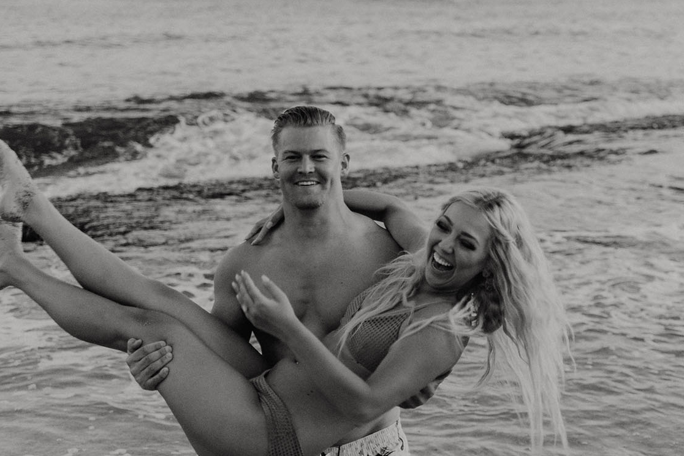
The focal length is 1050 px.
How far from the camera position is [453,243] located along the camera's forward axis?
3.59m

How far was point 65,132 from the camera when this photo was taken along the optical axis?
727 inches

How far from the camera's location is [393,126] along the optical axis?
20567 mm

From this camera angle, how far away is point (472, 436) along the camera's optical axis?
6.49 metres

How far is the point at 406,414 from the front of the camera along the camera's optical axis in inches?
276

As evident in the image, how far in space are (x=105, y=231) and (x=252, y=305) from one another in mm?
9614

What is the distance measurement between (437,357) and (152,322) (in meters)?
1.08

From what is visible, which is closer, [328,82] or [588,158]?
[588,158]

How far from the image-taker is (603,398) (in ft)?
22.9

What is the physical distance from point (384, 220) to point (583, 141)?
1642 centimetres

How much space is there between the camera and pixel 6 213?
13.8 feet

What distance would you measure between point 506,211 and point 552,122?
1989cm

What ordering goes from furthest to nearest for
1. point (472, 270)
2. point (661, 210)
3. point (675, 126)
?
point (675, 126) → point (661, 210) → point (472, 270)

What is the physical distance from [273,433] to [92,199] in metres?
11.6

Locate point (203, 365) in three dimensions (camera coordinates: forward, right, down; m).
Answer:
(3.67, -0.49, 0.48)

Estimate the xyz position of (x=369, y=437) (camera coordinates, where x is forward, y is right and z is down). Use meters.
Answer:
(3.81, 0.10, 0.77)

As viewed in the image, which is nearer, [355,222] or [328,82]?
[355,222]

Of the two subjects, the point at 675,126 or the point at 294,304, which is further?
the point at 675,126

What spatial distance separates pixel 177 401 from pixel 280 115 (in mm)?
1111

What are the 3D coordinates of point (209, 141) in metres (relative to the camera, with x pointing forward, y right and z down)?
(18.45, -2.30, -1.50)

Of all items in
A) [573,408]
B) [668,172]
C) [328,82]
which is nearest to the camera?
[573,408]

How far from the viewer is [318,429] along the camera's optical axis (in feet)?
11.8

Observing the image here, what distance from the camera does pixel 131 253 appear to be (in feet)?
37.3
